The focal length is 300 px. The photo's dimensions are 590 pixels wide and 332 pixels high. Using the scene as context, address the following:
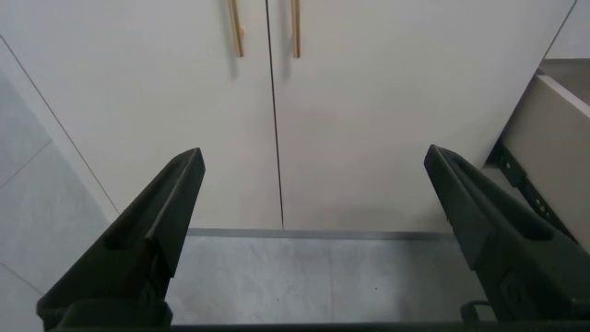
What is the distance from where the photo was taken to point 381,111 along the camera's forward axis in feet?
1.711

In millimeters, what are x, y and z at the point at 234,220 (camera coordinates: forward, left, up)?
(749, 150, -126)

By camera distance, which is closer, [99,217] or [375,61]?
[375,61]

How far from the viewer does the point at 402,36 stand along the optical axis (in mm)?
432

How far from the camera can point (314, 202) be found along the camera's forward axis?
698 millimetres

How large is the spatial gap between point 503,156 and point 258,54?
492mm

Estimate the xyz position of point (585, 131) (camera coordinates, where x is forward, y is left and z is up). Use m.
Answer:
(0.407, -0.398, 0.053)

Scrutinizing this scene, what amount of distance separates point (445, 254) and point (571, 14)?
0.625 metres

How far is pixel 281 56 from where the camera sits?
455 mm

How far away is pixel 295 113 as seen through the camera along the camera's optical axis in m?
0.529

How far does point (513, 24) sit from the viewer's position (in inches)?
16.42

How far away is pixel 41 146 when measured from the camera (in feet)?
1.823

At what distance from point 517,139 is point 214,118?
54.8 cm

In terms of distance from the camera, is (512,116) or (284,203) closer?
(512,116)

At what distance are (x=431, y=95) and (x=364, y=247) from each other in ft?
1.653

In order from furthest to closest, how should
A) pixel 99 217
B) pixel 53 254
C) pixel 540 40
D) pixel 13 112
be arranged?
pixel 99 217 > pixel 53 254 > pixel 13 112 > pixel 540 40

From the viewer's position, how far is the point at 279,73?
0.475 metres

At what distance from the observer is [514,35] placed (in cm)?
42.8

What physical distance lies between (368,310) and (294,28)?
26.34 inches

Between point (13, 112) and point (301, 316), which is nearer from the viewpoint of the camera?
point (13, 112)

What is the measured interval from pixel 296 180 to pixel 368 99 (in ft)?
0.764

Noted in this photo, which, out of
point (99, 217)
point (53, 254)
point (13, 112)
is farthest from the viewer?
point (99, 217)

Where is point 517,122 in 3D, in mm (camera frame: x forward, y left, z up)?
(537, -402, 87)
